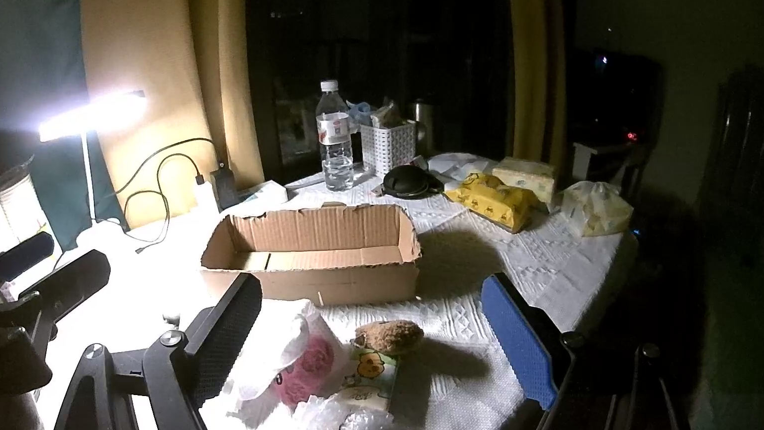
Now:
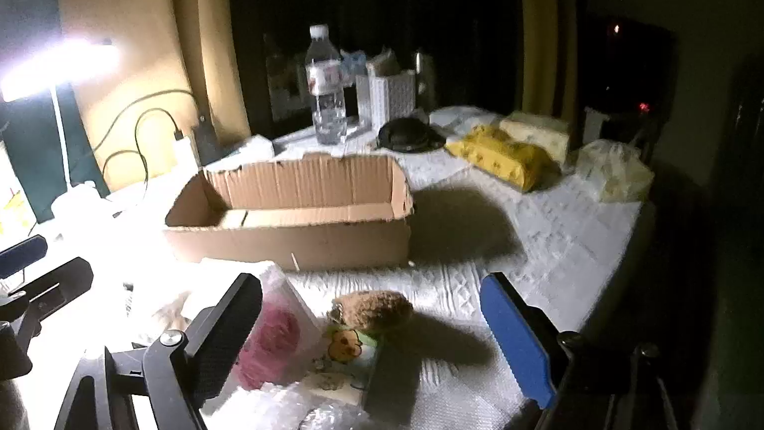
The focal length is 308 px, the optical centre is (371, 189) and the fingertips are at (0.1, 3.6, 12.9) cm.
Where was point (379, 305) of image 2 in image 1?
[398, 331]
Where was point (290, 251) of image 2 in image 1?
[317, 290]
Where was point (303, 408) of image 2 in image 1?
[342, 414]
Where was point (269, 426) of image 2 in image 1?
out of view
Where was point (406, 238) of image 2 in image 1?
[414, 277]
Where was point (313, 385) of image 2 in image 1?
[347, 396]
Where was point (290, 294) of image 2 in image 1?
[324, 325]
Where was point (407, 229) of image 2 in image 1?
[416, 270]
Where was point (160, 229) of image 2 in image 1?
[197, 269]
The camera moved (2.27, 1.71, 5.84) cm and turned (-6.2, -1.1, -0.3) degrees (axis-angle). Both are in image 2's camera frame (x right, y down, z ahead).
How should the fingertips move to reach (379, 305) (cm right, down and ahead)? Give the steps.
In image 1: (398, 331)
Lens distortion: too large to triangulate
Depth ≈ 20.2 cm
Right of the camera ≈ 0.5 cm
Down from the camera ≈ 8.0 cm
Offset = (right, down, depth) − fingertips = (0.5, 8.0, 20.2) − (0.1, 3.6, 12.9) = (0.4, 4.4, 7.3) cm
Between the fingers? no
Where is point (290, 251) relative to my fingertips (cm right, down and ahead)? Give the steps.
In image 1: (317, 290)
Lens distortion: small
Without the rotation = (317, 290) rotated by (6.2, 1.1, 0.3) degrees = (324, 254)
Shift in x = 324 − 290 = 34 px
Pixels from centre = 324 − 371 = -47 px
Depth = (focal length × move right − pixels from centre × move ahead) ÷ shift = (308 × 2.27 − (-47) × 5.84) ÷ 34 = (699.16 − (-274.48)) ÷ 34 = 973.64 ÷ 34 = 28.6 cm
Right of the camera ≈ -7.8 cm
Down from the camera ≈ 6.0 cm
Offset = (right, down, depth) − fingertips = (-7.8, 6.0, 28.6) − (0.1, 3.6, 12.9) = (-7.9, 2.4, 15.7) cm
Between the fingers? no
